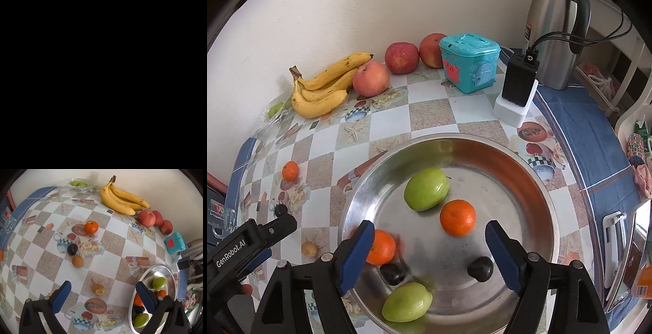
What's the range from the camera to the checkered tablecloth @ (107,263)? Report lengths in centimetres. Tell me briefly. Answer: Roughly 18.8 cm.
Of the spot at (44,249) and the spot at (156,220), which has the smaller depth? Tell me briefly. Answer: The spot at (44,249), by the look of it.
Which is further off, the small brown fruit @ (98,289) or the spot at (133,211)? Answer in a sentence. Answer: The spot at (133,211) is further.
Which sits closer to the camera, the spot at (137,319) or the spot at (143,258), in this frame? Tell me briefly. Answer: Closer: the spot at (137,319)
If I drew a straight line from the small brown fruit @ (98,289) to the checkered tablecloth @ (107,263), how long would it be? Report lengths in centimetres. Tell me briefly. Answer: Roughly 6.9 cm in a straight line.
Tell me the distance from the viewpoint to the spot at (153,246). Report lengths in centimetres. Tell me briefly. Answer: Somewhere near 24.1 cm.
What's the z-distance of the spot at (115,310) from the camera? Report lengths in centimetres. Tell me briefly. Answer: 15.7 cm.
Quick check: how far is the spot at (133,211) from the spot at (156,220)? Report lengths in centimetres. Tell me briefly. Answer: 12.2 cm
